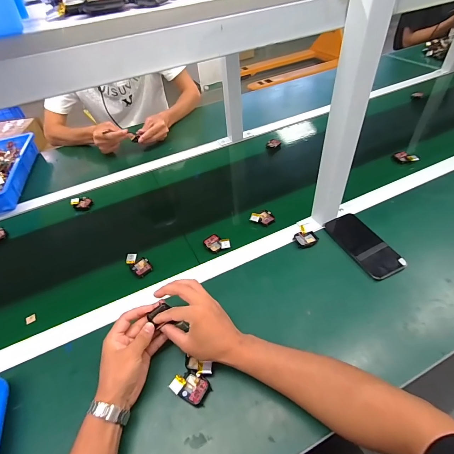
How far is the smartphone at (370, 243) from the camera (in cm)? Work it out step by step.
Edges: (333, 219), (393, 274)
Real size across the view ≈ 16.7 cm
Size in the image = √((393 - 333)² + (274 - 219)²) = 81 px
Focal length ≈ 280 px
Depth = focal length × real size / size in the image = 280 × 16.7 / 81 = 57.7 cm
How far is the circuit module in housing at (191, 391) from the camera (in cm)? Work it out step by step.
Edges: (174, 377), (205, 396)
Real size across the view ≈ 5.5 cm
Size in the image = √((205 - 174)² + (396 - 377)²) = 36 px
Depth = focal length × real size / size in the image = 280 × 5.5 / 36 = 42.8 cm
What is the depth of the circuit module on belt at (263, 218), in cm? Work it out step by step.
Edges: (251, 214), (274, 220)
Real size across the view ≈ 5.7 cm
Size in the image = √((274 - 251)² + (220 - 214)²) = 24 px
Depth = focal length × real size / size in the image = 280 × 5.7 / 24 = 66.5 cm
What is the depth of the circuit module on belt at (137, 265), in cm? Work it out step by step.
Edges: (128, 253), (144, 276)
Real size across the view ≈ 5.8 cm
Size in the image = √((144 - 128)² + (276 - 253)²) = 28 px
Depth = focal length × real size / size in the image = 280 × 5.8 / 28 = 58.0 cm
